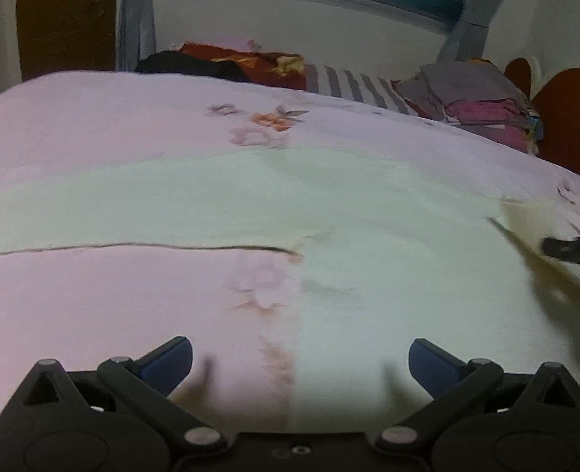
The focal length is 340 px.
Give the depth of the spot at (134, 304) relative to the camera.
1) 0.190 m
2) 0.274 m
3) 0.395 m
1) 0.190 m

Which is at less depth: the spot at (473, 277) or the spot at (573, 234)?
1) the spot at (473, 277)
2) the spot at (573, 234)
1) the spot at (473, 277)

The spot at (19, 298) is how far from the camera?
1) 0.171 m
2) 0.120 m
1) 0.171 m

